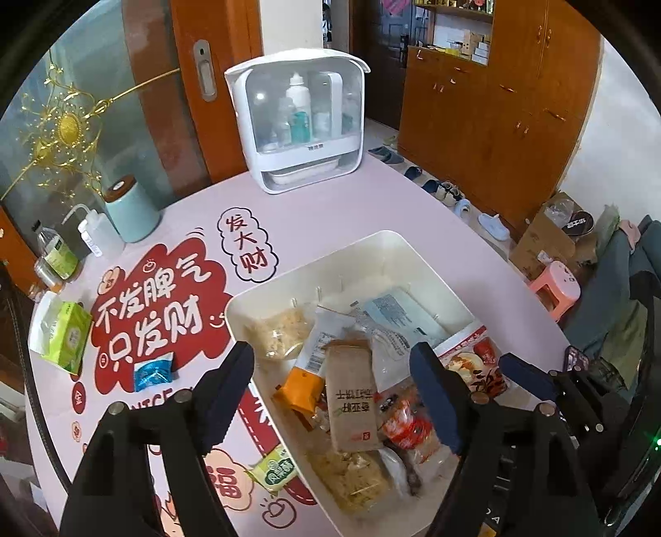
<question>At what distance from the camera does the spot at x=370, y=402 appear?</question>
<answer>The camera is 0.251 m from the spot at x=370, y=402.</answer>
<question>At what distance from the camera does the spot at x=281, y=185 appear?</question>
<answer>The camera is 0.519 m from the spot at x=281, y=185.</answer>
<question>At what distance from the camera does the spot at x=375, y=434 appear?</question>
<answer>The camera is 0.232 m from the spot at x=375, y=434.</answer>
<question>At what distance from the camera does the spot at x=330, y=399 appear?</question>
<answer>The camera is 0.237 m from the spot at x=330, y=399.</answer>
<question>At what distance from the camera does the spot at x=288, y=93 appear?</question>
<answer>The camera is 0.395 m from the spot at x=288, y=93.</answer>
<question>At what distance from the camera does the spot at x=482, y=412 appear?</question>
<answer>The camera is 0.064 m from the spot at x=482, y=412.</answer>
